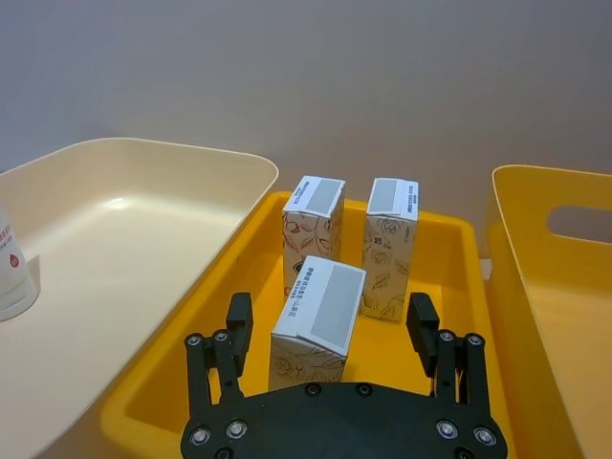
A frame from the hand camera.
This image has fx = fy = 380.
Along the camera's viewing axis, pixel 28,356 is 28 centimetres out.
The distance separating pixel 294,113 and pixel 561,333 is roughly 31 centimetres.
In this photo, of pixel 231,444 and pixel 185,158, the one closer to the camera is pixel 231,444.
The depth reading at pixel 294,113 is 37 centimetres.
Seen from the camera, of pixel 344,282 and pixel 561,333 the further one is pixel 561,333.
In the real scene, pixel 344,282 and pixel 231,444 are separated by 10 centimetres, point to point.
